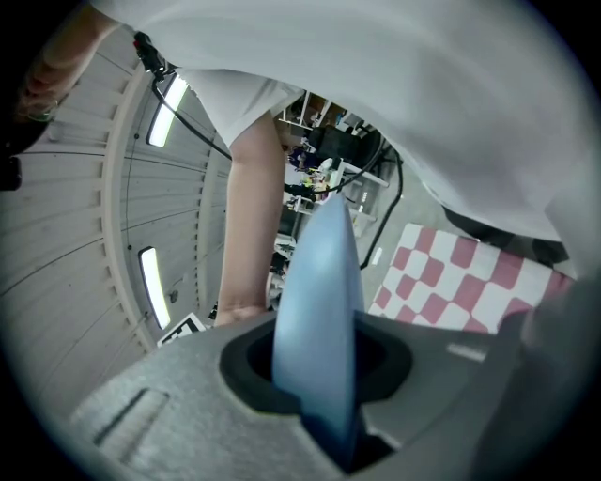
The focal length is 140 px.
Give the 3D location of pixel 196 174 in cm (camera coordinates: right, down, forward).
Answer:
(-216.8, -126.5, 220.3)

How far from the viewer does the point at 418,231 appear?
45.3 cm

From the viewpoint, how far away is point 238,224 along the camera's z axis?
0.20 meters

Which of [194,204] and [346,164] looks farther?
[194,204]

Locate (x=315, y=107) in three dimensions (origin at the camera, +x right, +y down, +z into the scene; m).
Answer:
(0.210, -3.471, 2.935)

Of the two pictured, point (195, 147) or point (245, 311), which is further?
point (195, 147)

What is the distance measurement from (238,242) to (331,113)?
3954mm

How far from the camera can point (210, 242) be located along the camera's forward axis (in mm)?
3293

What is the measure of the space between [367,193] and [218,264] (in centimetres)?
433.4

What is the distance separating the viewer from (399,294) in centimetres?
46.7

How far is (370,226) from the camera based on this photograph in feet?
6.50

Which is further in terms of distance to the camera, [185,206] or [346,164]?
[185,206]

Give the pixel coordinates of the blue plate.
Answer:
[318, 283]

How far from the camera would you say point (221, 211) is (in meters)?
3.64

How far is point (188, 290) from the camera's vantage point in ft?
8.23

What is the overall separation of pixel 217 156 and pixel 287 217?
11.132 feet

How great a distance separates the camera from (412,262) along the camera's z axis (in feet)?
1.47

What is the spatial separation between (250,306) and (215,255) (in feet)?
14.09
